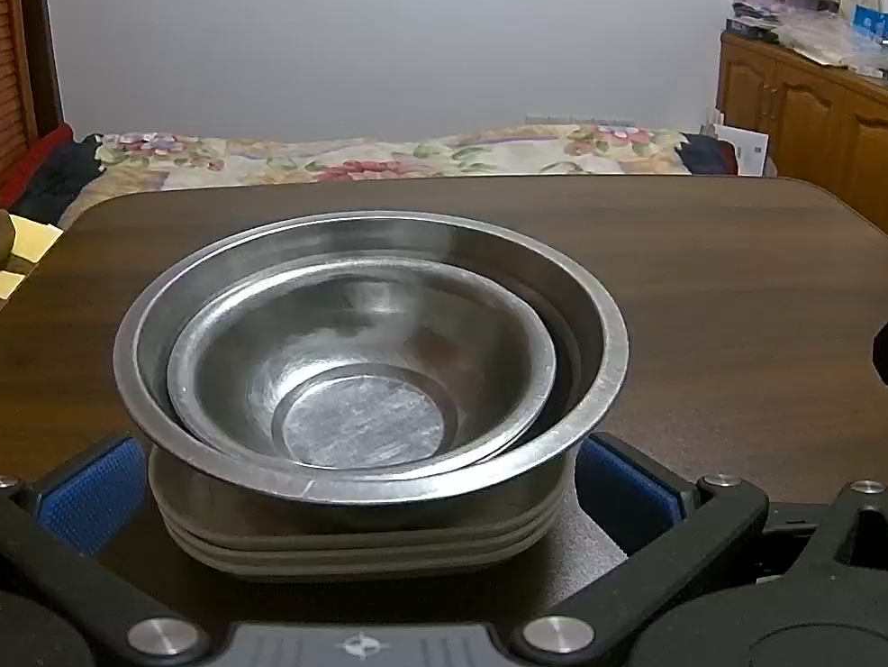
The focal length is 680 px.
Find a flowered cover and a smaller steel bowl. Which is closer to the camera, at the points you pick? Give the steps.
Flowered cover: pixel (557, 148), depth ~ 148.2 cm
Smaller steel bowl: pixel (352, 360), depth ~ 27.3 cm
Comparison: 27.3 < 148.2
Closer: smaller steel bowl
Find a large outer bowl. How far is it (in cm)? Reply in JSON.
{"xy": [573, 303], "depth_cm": 23.2}
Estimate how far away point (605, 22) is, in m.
2.118
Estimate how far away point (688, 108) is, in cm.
225.7
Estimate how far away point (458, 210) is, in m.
0.506
